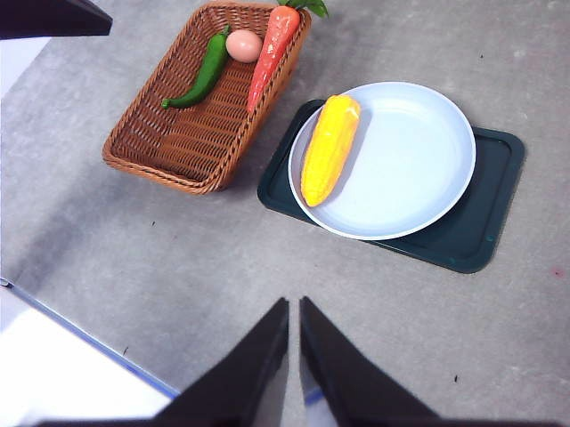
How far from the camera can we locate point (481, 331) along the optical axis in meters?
0.360

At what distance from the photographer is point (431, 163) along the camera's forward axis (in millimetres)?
436

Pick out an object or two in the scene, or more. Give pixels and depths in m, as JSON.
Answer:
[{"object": "green pepper", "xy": [203, 73], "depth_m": 0.561}, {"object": "carrot", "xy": [272, 49], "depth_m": 0.504}, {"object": "brown wicker basket", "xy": [191, 124], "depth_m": 0.563}, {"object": "flat black tray", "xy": [481, 241], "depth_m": 0.388}, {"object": "pinkish egg-like ball", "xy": [242, 45], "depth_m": 0.554}, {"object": "yellow-orange corn", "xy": [329, 148], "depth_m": 0.436}]

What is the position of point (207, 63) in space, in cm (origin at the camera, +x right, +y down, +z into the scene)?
(-11.8, -21.0, 56.7)

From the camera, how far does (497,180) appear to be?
41.2cm

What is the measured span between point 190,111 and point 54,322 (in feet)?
1.072

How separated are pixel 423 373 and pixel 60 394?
1.296 feet

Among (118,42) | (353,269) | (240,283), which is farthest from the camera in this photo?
(118,42)

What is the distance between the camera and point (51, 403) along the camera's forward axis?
45.2 cm

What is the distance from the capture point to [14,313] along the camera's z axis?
20.65 inches

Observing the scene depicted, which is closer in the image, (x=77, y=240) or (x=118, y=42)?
(x=77, y=240)

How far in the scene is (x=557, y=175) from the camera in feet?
1.313

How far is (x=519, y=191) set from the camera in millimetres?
404

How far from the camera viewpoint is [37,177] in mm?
632

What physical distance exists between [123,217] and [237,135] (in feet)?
0.690

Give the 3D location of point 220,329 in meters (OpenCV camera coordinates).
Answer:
(-0.077, 0.127, 0.433)

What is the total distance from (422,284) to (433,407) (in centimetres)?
10.8

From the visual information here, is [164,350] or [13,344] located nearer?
[164,350]
